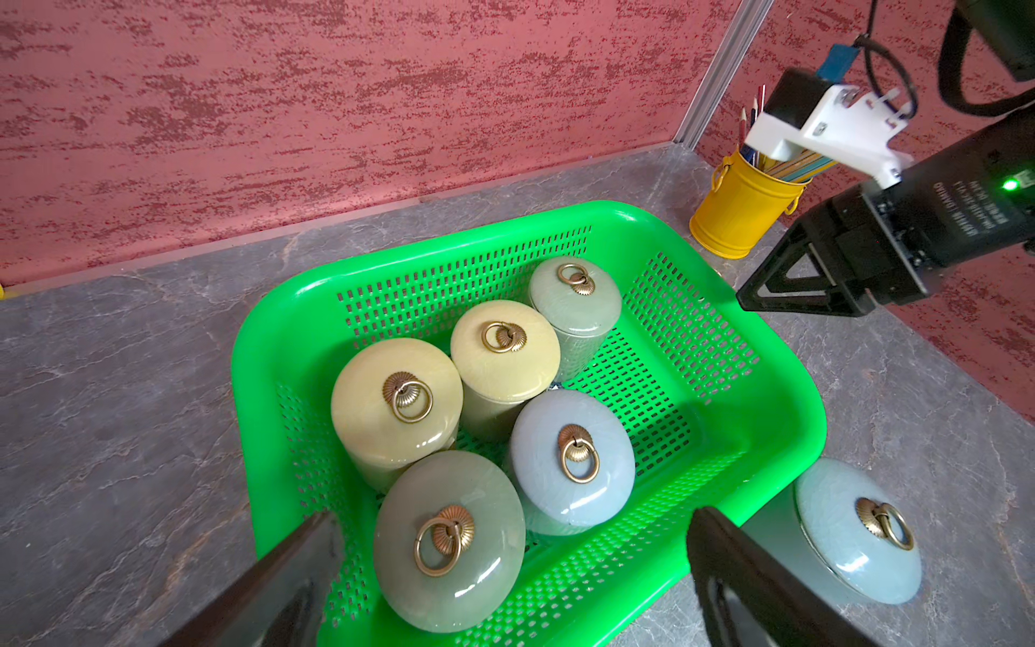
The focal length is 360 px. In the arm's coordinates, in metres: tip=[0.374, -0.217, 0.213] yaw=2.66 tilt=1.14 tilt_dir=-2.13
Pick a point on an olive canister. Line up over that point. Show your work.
Olive canister: pixel (448, 543)
Spot straight below the gripper: (477, 574)
Offset right in the picture ≈ -0.015 m
Offset up in the picture ≈ 0.012 m
Picture right, in the arm's axes = (cos(yaw), sin(yaw)) = (cos(2.66), sin(2.66)) = (-0.886, 0.463)
Picture up, in the arm's axes = (-sin(yaw), cos(yaw)) = (-0.463, -0.886)
Move = offset right * picture right + offset up * picture up = -0.015 * (-0.886, 0.463) + 0.012 * (-0.463, -0.886) = (0.008, -0.018) m
Goal = tip + move = (0.374, -0.217) + (0.008, -0.018) = (0.382, -0.235) m
Distance to move = sqrt(0.008^2 + (-0.018)^2) = 0.01970 m
Lined up before the move (within 0.02 m)? 0.01970 < 0.02, so yes
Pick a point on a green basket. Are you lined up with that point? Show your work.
Green basket: pixel (785, 403)
Spot straight below the gripper: (477, 574)
Offset right in the picture ≈ 0.233 m
Offset up in the picture ≈ 0.106 m
Picture right, in the arm's axes = (cos(yaw), sin(yaw)) = (cos(2.66), sin(2.66)) = (-0.886, 0.463)
Picture up, in the arm's axes = (-sin(yaw), cos(yaw)) = (-0.463, -0.886)
Move = offset right * picture right + offset up * picture up = 0.233 * (-0.886, 0.463) + 0.106 * (-0.463, -0.886) = (-0.256, 0.014) m
Goal = tip + move = (0.374, -0.217) + (-0.256, 0.014) = (0.118, -0.203) m
Distance to move = sqrt((-0.256)^2 + 0.014^2) = 0.256 m
Lined up (within 0.02 m)? 0.256 >= 0.02, so no
